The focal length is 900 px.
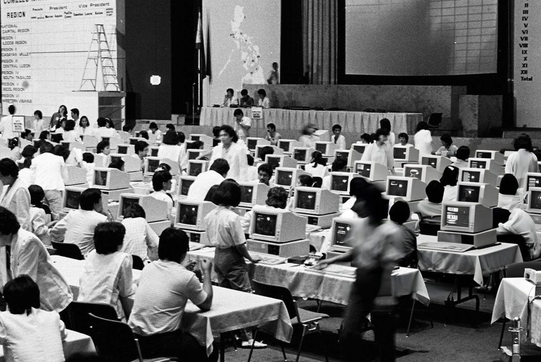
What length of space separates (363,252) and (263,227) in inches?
98.9

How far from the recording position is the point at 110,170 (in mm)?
11534

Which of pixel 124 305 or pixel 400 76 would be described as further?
pixel 400 76

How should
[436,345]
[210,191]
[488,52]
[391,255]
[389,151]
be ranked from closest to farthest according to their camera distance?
[391,255]
[436,345]
[210,191]
[389,151]
[488,52]

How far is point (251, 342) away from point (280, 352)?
302 mm

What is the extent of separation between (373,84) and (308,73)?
232cm

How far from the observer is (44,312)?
4.83 meters

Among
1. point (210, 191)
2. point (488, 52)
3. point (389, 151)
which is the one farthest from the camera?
point (488, 52)

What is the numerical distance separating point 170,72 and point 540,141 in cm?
1006

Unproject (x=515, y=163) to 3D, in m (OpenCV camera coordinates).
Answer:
(3.22, -0.22, 11.77)

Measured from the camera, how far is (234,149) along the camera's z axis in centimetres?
1200

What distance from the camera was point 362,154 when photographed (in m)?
14.0

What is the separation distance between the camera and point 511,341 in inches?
287

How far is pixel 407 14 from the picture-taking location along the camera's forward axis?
69.1 feet

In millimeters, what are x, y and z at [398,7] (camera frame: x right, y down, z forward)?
(3028, -4092, 21145)

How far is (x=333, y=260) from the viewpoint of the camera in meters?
5.71

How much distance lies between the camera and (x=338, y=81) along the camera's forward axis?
73.8 feet

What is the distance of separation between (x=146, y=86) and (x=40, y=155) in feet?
41.3

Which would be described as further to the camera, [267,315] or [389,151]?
[389,151]

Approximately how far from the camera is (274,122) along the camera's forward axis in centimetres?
2017

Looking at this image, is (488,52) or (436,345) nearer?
(436,345)

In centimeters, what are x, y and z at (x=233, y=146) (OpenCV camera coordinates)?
(-50, -46, 1205)

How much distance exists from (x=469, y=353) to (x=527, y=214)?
78.8 inches
